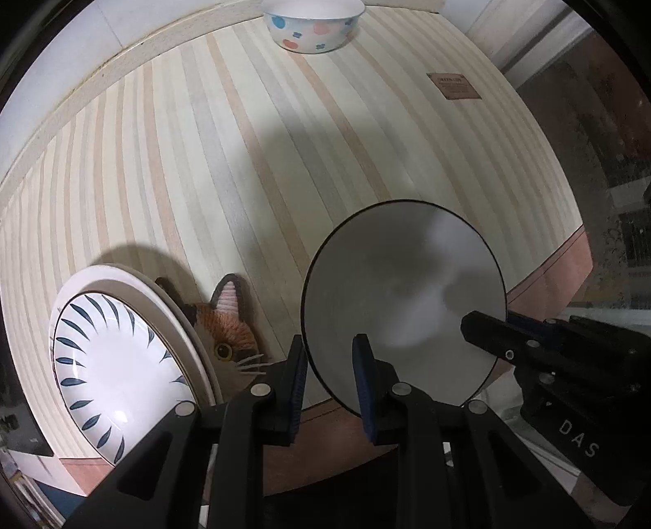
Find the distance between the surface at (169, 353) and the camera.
About 15.0 cm.
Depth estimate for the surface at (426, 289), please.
About 15.1 cm.
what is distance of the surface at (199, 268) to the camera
About 19.9 cm.
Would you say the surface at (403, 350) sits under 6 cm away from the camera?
No.
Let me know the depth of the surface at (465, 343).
About 13.6 cm.
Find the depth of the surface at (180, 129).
About 20.2 cm.
